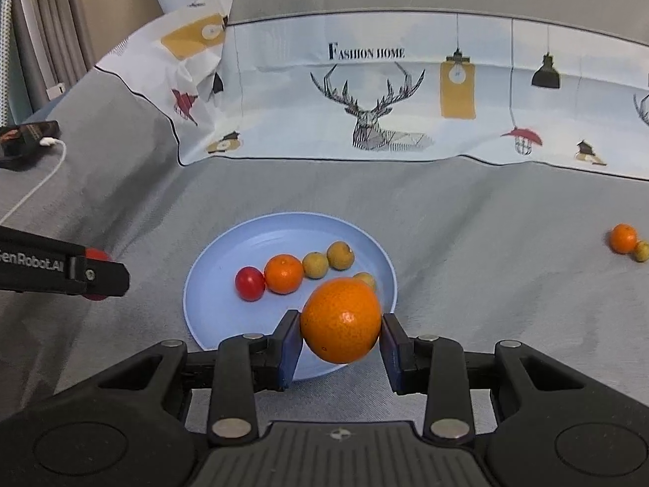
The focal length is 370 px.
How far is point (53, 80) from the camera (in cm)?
59.6
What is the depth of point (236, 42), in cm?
57.7
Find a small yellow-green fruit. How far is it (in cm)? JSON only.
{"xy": [642, 250], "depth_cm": 35.2}
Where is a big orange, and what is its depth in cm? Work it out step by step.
Location: (340, 320)
Opposite edges: (327, 281), (356, 360)
Span in the image = sqrt((356 - 327)^2 + (360 - 281)^2) = 84 px
Physical span: about 3.1 cm
Distance = focal length * physical span / span in the image = 370 * 3.1 / 84 = 13.7 cm
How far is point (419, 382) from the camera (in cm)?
9.5
